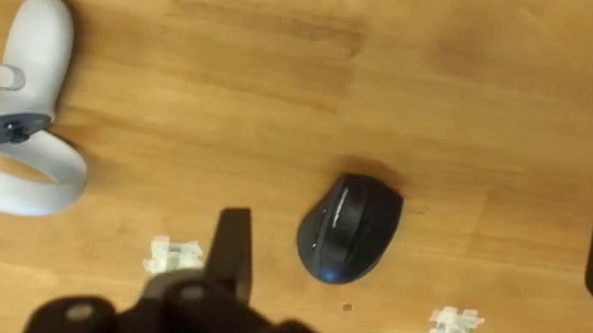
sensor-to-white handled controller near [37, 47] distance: 0.39 metres
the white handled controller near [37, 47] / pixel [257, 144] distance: 0.16 metres
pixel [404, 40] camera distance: 0.43 metres
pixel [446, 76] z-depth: 0.44 metres
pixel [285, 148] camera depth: 0.47 metres
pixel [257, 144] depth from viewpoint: 0.46 metres
